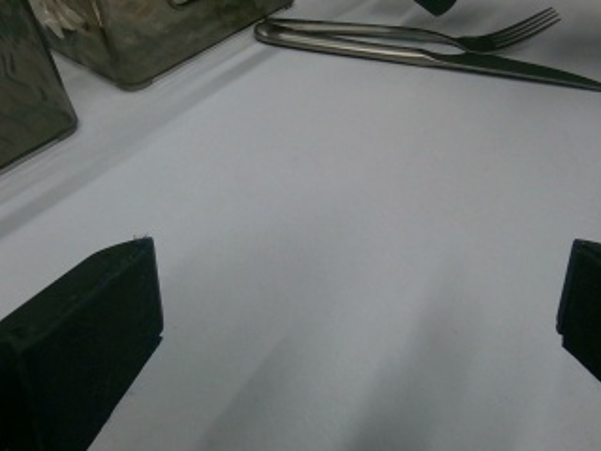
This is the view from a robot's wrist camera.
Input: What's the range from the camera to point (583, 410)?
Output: 0.129m.
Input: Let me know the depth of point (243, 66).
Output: 0.240m.
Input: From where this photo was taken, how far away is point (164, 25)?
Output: 0.211m.
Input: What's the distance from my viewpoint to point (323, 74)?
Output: 0.242m.
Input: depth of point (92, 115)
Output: 0.205m.
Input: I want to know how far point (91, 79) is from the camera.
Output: 0.222m.
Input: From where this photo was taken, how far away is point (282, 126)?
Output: 0.209m.
